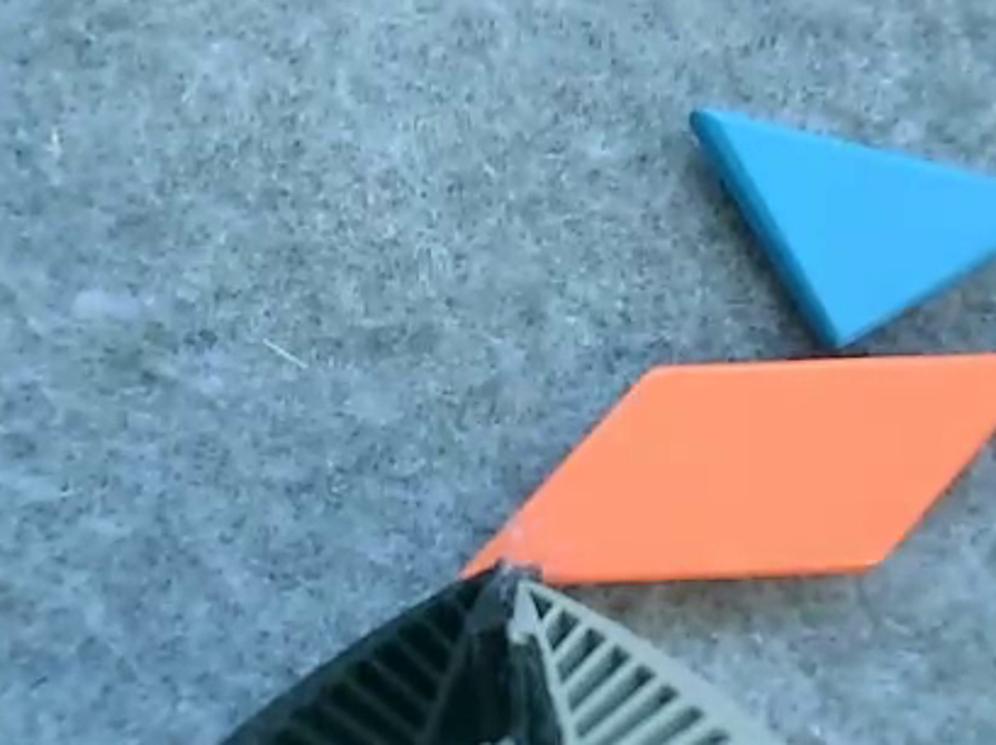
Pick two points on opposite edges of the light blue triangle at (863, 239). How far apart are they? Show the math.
Actual size ~ 2.4 cm
Edge pixels: (837, 346), (885, 150)
Apparent size = sqrt((885 - 837)**2 + (346 - 150)**2) = 202 px
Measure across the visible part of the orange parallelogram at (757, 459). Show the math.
Actual size ~ 2.5 cm
Edge pixels: (754, 360), (762, 574)
Apparent size = sqrt((762 - 754)**2 + (574 - 360)**2) = 214 px
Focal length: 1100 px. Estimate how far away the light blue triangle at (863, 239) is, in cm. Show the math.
Distance = focal length * actual size / apparent size = 1100 * 2.4 / 202 = 13.1 cm
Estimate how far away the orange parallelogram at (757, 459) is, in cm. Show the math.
Distance = focal length * actual size / apparent size = 1100 * 2.5 / 214 = 12.9 cm
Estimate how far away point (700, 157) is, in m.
0.140
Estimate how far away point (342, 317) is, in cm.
13.8
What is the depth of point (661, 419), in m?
0.128
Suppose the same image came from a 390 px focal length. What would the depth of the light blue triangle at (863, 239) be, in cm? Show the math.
Distance = focal length * actual size / apparent size = 390 * 2.4 / 202 = 4.6 cm
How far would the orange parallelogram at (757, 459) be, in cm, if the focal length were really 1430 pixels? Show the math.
Distance = focal length * actual size / apparent size = 1430 * 2.5 / 214 = 16.7 cm
